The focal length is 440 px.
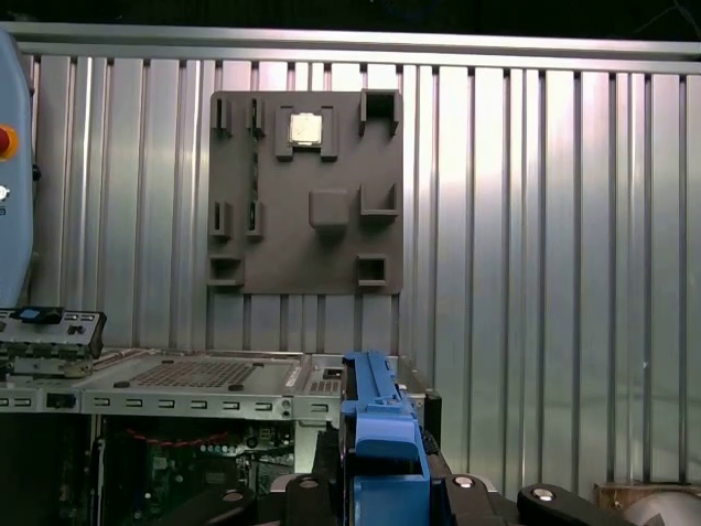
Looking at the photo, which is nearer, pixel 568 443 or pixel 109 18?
pixel 568 443

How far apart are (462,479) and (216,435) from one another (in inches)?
9.36

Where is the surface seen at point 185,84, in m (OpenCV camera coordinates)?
(-0.180, -0.195, 0.475)

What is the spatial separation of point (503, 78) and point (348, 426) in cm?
46.3

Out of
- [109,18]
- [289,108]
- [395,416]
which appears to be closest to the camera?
[395,416]

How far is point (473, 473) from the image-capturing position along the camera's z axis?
0.465m

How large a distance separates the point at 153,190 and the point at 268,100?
156 millimetres

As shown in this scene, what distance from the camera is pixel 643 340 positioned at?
470 mm

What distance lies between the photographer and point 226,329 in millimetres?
463

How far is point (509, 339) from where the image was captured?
0.469m

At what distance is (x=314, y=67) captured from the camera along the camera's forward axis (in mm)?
476

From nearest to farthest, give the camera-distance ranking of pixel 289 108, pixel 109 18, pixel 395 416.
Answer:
1. pixel 395 416
2. pixel 289 108
3. pixel 109 18

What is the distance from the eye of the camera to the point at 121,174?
0.469m

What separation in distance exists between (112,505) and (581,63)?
0.651 m

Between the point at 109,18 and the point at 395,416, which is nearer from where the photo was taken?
the point at 395,416

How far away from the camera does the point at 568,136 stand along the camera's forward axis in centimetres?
47.9

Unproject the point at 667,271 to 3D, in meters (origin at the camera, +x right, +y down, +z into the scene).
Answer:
(0.348, 0.010, 0.474)

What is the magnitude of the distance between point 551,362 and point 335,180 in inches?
12.00

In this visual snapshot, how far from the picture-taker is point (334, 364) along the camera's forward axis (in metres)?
0.450

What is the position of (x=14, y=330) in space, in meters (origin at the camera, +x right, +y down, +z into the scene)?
(-0.260, 0.052, 0.334)

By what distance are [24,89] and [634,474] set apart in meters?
0.753

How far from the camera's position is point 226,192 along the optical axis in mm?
462

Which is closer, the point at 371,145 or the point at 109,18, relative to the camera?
the point at 371,145
